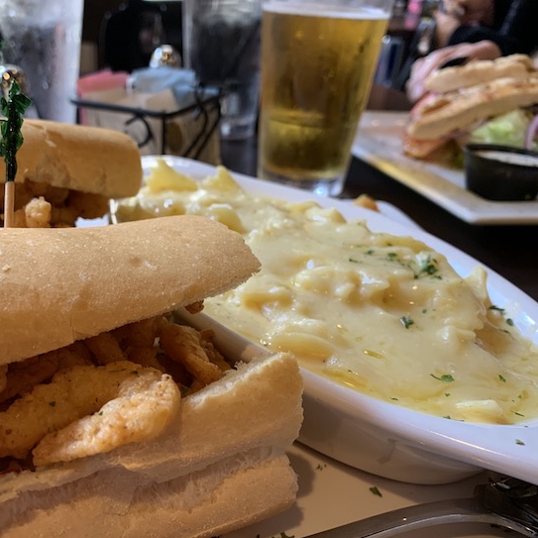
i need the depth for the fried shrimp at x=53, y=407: That's 25.3 centimeters.
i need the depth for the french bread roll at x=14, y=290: That's 24.6 centimeters.
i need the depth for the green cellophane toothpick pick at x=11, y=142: That's 27.5 centimeters.
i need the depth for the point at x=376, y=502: That's 30.1 centimeters.
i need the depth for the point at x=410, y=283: That's 36.4 centimeters.
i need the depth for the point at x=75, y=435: That's 24.4 centimeters.
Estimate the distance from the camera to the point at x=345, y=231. It's roughly 41.3 centimeters from the lens.
